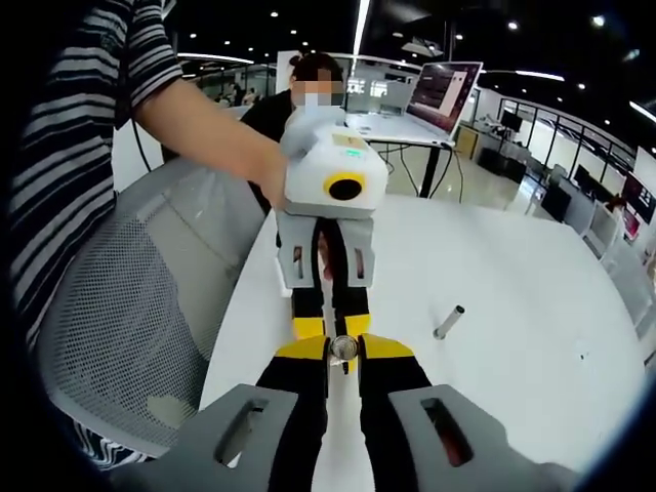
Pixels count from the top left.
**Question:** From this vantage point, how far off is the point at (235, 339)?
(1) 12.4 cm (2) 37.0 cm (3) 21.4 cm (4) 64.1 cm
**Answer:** (3) 21.4 cm

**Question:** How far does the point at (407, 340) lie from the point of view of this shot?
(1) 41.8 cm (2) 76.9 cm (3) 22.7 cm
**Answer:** (3) 22.7 cm

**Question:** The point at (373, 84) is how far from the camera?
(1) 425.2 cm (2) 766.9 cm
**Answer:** (1) 425.2 cm

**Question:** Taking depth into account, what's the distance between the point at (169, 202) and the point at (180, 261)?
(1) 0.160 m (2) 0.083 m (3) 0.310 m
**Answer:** (2) 0.083 m

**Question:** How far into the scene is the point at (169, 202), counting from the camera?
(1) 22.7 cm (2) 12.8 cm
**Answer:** (1) 22.7 cm

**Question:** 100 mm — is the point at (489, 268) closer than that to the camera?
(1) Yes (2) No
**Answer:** (2) No

